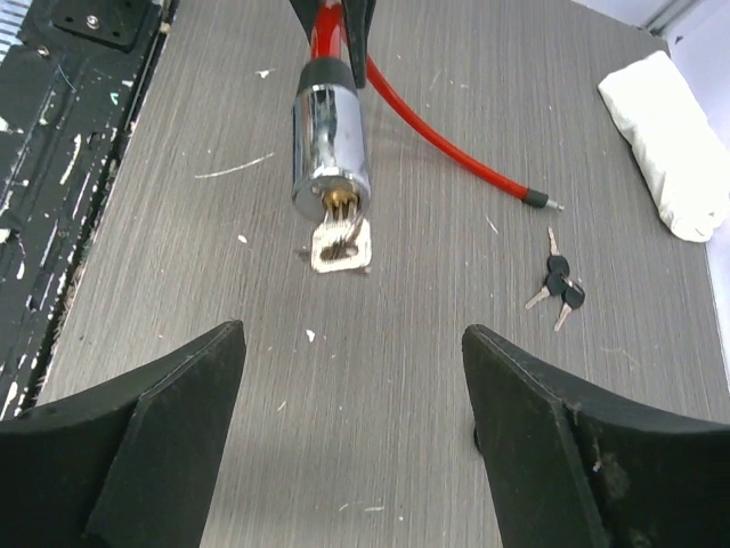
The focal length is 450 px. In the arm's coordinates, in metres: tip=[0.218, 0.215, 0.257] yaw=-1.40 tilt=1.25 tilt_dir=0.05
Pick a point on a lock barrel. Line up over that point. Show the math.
Lock barrel: pixel (329, 148)
Going straight down, the gripper lands at: (253, 399)
Offset right in the image ≈ -0.019 m (as if seen from straight overhead; perspective puts the point's pixel right of the landing spot)
Offset up in the image ≈ 0.047 m
Image right, in the arm's axes = (cos(yaw), sin(yaw)) = (cos(-1.40), sin(-1.40)) = (0.170, -0.985)
Image up, in the arm's axes = (-sin(yaw), cos(yaw)) = (0.985, 0.170)
Move = offset right · image right + offset up · image up = -0.019 · (0.170, -0.985) + 0.047 · (0.985, 0.170) = (0.043, 0.027) m
Goal = tip + move = (0.218, 0.215) + (0.043, 0.027) = (0.261, 0.242) m
Distance to move = √(0.043² + 0.027²) = 0.051 m
Already lined up (within 0.02 m)? 0.051 ≥ 0.02, so no
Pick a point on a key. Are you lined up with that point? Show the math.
Key: pixel (342, 248)
Going straight down, the gripper lands at: (253, 399)
Offset right in the image ≈ -0.012 m (as if seen from straight overhead; perspective puts the point's pixel right of the landing spot)
Offset up in the image ≈ 0.017 m
Image right, in the arm's axes = (cos(yaw), sin(yaw)) = (cos(-1.40), sin(-1.40)) = (0.170, -0.985)
Image up, in the arm's axes = (-sin(yaw), cos(yaw)) = (0.985, 0.170)
Move = offset right · image right + offset up · image up = -0.012 · (0.170, -0.985) + 0.017 · (0.985, 0.170) = (0.015, 0.015) m
Goal = tip + move = (0.218, 0.215) + (0.015, 0.015) = (0.233, 0.230) m
Distance to move = √(0.015² + 0.015²) = 0.021 m
Lined up (within 0.02 m)? 0.021 ≥ 0.02, so no
